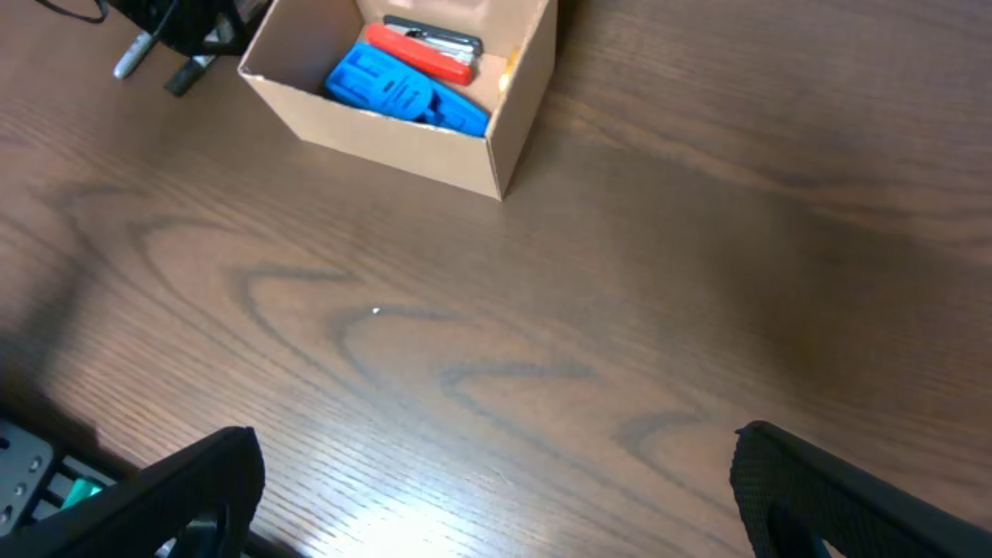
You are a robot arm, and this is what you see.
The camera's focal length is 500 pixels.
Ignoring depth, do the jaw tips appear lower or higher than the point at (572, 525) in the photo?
Higher.
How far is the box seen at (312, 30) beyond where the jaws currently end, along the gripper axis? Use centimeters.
Approximately 38.0 cm.
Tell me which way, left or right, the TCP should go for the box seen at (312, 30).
Left.
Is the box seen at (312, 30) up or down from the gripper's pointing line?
Up.
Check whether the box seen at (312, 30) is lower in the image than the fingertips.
No.
